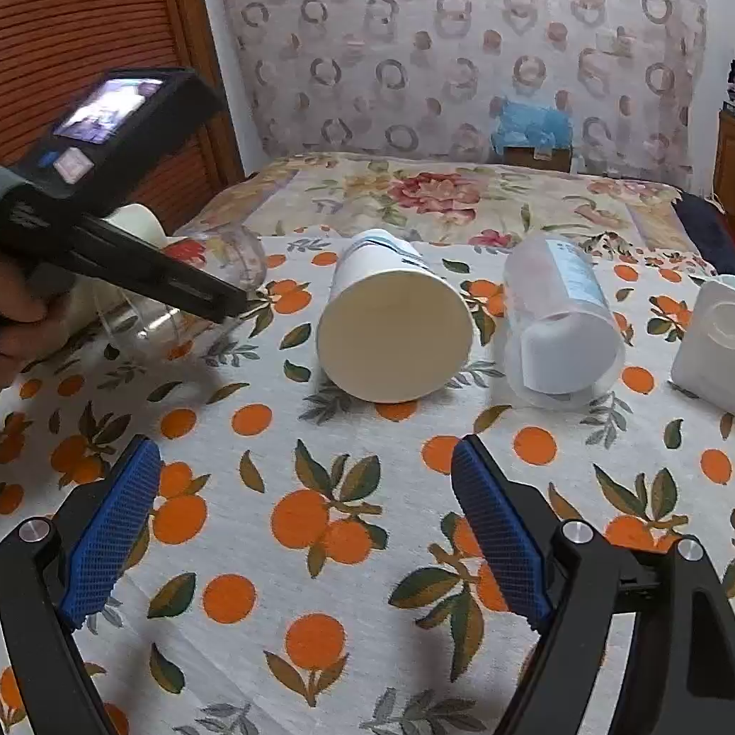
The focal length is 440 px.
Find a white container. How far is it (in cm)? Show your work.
Position in the image: (396, 331)
Opposite edges: (330, 379), (435, 275)
Size in the image = sqrt((435 - 330)^2 + (379 - 275)^2) = 148 px
Physical size ≈ 6.7 cm
Depth = focal length * physical size / size in the image = 440 * 6.7 / 148 = 19.9 cm
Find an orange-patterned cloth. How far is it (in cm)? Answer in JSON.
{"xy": [309, 603], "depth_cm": 13.6}
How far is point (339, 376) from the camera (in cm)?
20.1
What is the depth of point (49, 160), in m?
0.15
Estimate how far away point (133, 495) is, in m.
0.10
